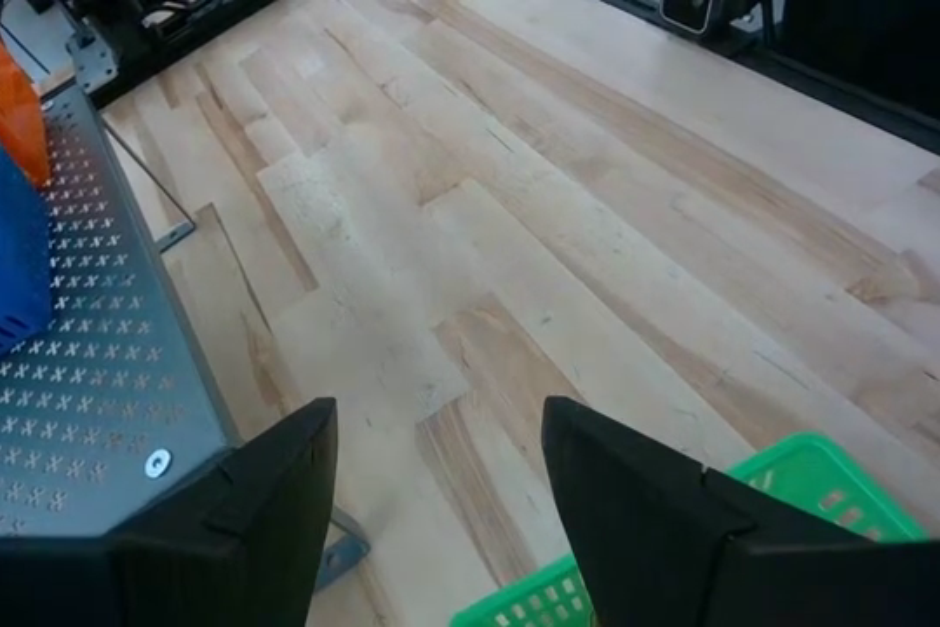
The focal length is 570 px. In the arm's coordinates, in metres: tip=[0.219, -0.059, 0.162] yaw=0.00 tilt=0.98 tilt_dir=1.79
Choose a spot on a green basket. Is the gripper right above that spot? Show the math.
Green basket: at (801, 471)
Where the gripper would land: (542, 577)
Error right in the image: about 0.100 m
Error up in the image: about 0.023 m
Image right, in the arm's axes = (cos(yaw), sin(yaw)) = (cos(0.00), sin(0.00)) = (1.000, 0.000)
Image up, in the arm's axes = (-sin(yaw), cos(yaw)) = (0.000, 1.000)
Move = error right * image right + error up * image up = 0.100 * (1.000, 0.000) + 0.023 * (0.000, 1.000) = (0.100, 0.023) m
Goal = tip + move = (0.219, -0.059) + (0.100, 0.023) = (0.319, -0.036) m
Distance to move = sqrt(0.100^2 + 0.023^2) = 0.103 m
Lined up (within 0.02 m)? 0.103 >= 0.02, so no
